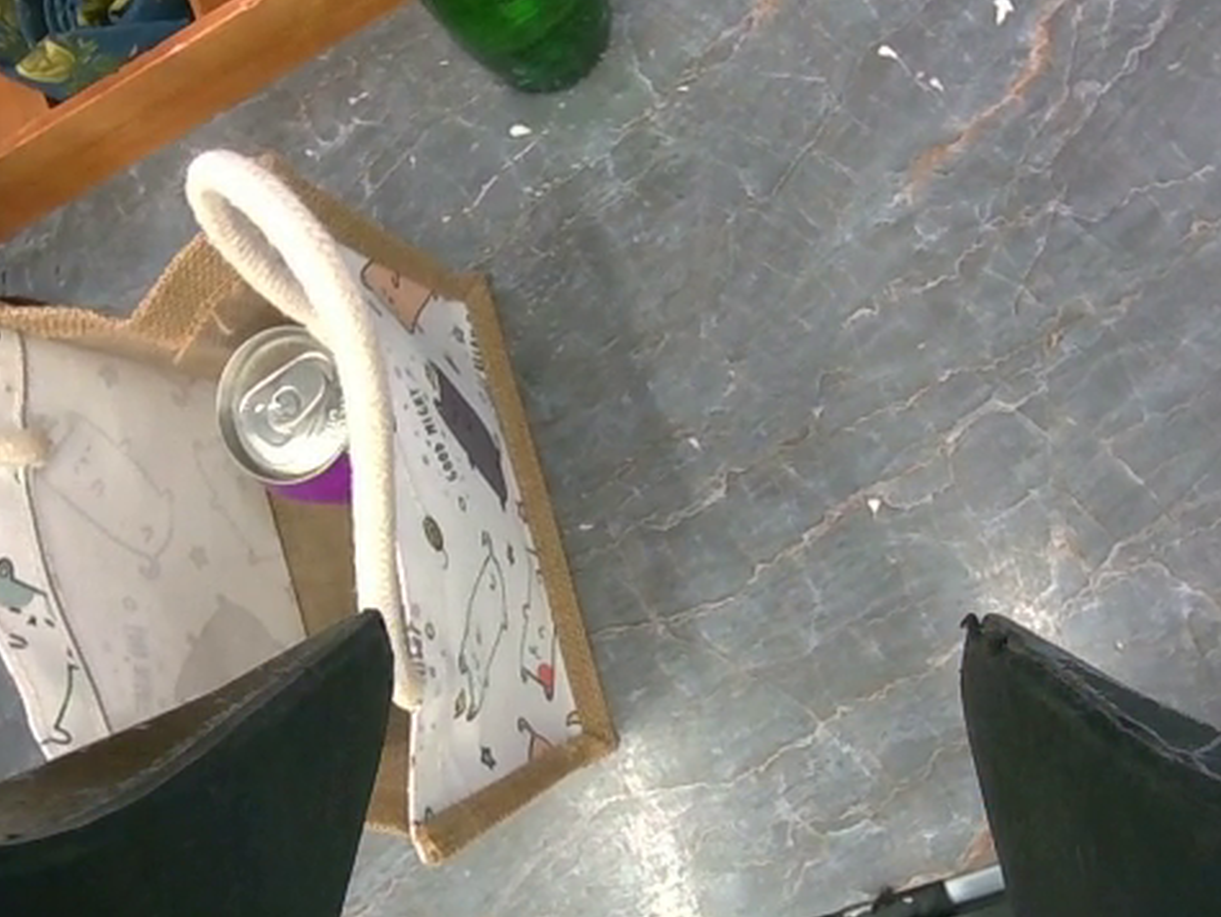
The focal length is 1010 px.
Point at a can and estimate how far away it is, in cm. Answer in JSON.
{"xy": [282, 413], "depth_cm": 34.2}
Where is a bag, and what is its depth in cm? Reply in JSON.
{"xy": [137, 573], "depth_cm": 38.3}
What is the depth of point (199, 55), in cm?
43.5
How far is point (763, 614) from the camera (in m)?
0.421
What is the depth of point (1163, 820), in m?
0.088
